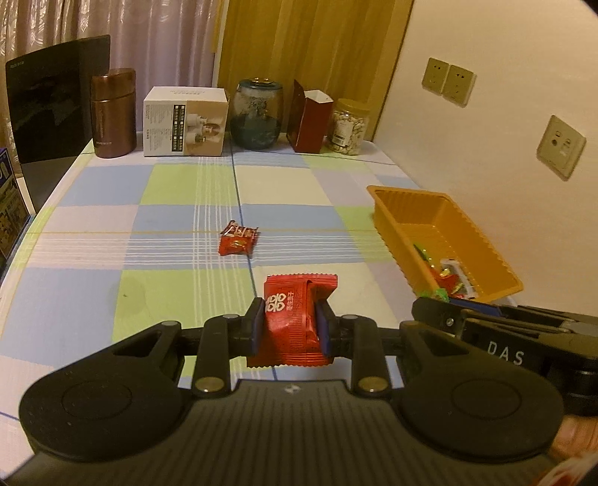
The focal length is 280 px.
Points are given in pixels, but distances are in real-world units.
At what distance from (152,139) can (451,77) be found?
710 millimetres

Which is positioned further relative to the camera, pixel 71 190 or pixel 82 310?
pixel 71 190

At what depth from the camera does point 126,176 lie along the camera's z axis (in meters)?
0.48

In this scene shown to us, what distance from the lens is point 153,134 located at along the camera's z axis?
526 millimetres

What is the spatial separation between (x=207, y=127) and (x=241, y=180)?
5.78 inches

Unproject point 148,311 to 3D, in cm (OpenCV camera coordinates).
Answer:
(-16.8, 8.8, 29.2)

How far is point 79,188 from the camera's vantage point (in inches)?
16.84

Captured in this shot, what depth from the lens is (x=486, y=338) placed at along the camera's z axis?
0.337 feet

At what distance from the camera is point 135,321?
0.911ft

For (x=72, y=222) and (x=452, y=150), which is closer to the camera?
(x=72, y=222)

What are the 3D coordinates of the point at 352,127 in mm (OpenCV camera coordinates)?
(160, -288, 687)

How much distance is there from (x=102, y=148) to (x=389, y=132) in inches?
31.25

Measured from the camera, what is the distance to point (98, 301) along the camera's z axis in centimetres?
28.1

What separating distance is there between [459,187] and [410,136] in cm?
22.6

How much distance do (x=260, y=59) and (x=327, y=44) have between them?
0.617 feet

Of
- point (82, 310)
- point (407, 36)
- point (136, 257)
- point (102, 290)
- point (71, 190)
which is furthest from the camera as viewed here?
point (407, 36)

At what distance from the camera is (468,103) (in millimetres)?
490

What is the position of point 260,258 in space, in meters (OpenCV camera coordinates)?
(-0.044, 0.030, 0.397)

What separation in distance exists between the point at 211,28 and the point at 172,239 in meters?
1.30

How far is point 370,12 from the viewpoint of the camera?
1.879 ft

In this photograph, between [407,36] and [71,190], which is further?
[407,36]

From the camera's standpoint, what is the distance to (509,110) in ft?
1.28

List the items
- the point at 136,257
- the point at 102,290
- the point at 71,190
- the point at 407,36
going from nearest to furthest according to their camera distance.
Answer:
the point at 102,290
the point at 136,257
the point at 71,190
the point at 407,36
